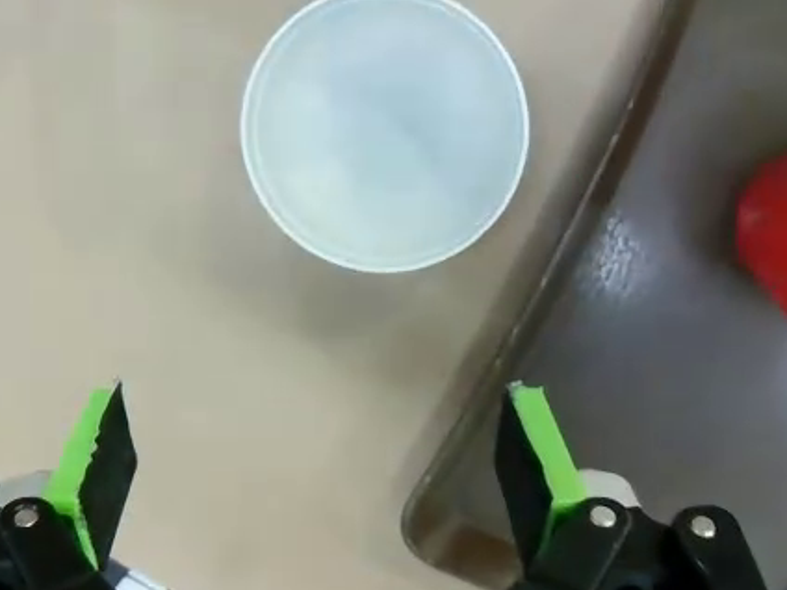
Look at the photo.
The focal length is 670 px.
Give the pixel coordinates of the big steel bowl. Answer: I can't answer that: there isn't a big steel bowl in the photo.
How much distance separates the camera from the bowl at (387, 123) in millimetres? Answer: ~299 mm
